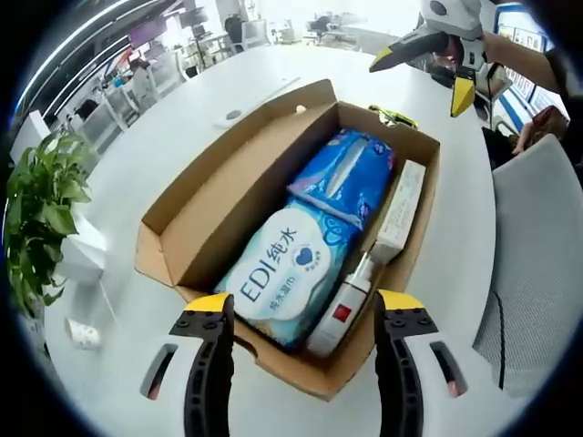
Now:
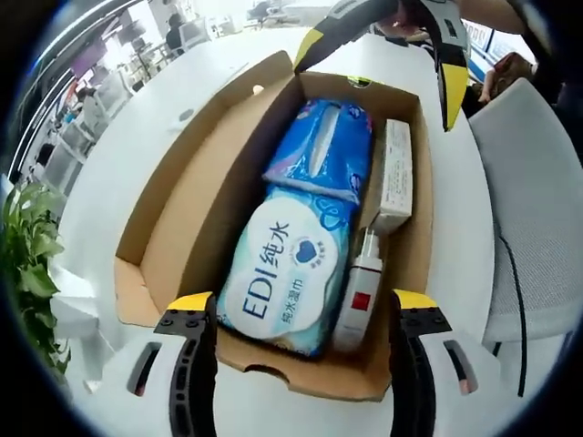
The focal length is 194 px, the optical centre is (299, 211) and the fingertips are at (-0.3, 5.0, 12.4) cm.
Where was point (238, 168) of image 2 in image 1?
[267, 176]
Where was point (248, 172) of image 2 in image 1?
[276, 180]
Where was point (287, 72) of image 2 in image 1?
[328, 99]
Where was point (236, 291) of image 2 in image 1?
[239, 274]
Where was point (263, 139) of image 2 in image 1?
[295, 155]
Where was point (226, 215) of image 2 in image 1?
[250, 210]
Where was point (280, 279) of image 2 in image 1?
[277, 273]
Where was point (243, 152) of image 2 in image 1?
[275, 164]
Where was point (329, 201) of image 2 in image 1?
[336, 221]
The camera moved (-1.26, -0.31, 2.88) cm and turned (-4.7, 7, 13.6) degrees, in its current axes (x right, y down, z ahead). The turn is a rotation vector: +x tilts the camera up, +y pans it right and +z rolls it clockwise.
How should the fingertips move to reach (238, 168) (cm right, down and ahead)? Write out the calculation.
Same point in image 1: (267, 176)
Lens distortion: small
With the camera's turn undone = (267, 176) rotated by (4.7, -7, -13.6) degrees = (232, 170)
Parallax in x = 232 − 238 = -6 px, too small to triangulate
Estimated depth ≈ 14.8 cm
Right of the camera ≈ -5.0 cm
Down from the camera ≈ -3.4 cm
Offset = (right, down, depth) − fingertips = (-5.0, -3.4, 14.8) − (-0.3, 5.0, 12.4) = (-4.7, -8.4, 2.4) cm
Is that point where the fingertips would close? no
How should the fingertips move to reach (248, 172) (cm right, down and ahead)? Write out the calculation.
Same point in image 1: (276, 180)
Lens distortion: small
With the camera's turn undone = (276, 180) rotated by (4.7, -7, -13.6) degrees = (242, 172)
Parallax in x = 242 − 248 = -6 px, too small to triangulate
Estimated depth ≈ 16.0 cm
Right of the camera ≈ -4.4 cm
Down from the camera ≈ -3.3 cm
Offset = (right, down, depth) − fingertips = (-4.4, -3.3, 16.0) − (-0.3, 5.0, 12.4) = (-4.1, -8.3, 3.6) cm
Is that point where the fingertips would close? no
